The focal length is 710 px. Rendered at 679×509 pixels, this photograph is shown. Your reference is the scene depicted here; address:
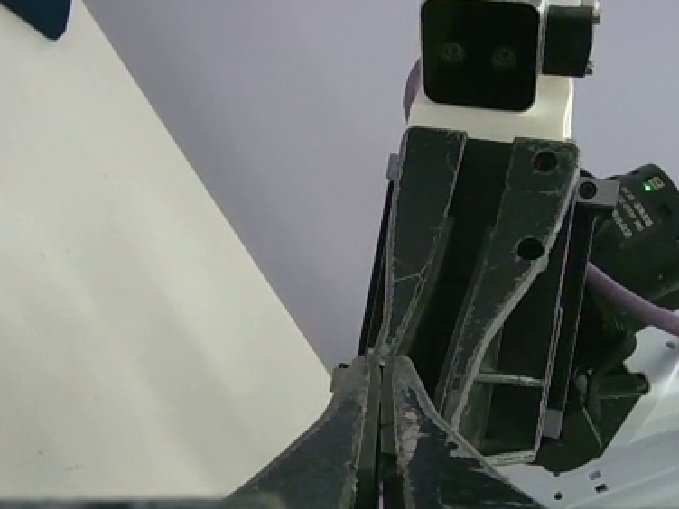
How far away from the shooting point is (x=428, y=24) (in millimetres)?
241

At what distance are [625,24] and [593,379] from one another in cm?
49.6

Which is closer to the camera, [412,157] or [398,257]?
[398,257]

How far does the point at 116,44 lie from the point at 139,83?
51mm

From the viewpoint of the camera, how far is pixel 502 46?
235 mm

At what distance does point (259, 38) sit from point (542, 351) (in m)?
0.644

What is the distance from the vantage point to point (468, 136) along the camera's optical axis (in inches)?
9.58

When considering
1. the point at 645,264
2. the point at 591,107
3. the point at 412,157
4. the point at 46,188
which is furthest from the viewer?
the point at 591,107

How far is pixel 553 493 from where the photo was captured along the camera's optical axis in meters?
0.468

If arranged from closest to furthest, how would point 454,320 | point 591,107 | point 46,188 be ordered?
1. point 454,320
2. point 46,188
3. point 591,107

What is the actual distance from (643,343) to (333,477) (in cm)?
31.8

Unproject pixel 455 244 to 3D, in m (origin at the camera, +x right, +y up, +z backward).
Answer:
(0.036, 0.003, -0.214)

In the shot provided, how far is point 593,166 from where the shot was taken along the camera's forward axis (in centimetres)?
72.3

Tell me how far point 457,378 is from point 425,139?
92 millimetres

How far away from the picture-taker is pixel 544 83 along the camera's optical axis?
0.803 ft

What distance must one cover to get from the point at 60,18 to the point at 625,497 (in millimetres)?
603

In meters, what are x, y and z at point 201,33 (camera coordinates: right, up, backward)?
(-0.151, 0.243, -0.797)

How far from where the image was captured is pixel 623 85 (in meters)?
0.703

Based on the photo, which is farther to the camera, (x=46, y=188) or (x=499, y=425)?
(x=46, y=188)

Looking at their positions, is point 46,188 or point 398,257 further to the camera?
point 46,188

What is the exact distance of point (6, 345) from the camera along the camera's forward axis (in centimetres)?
40.2

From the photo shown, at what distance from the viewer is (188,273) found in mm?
629

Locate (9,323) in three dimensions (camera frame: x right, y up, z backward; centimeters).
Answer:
(-18.8, -4.0, -41.5)
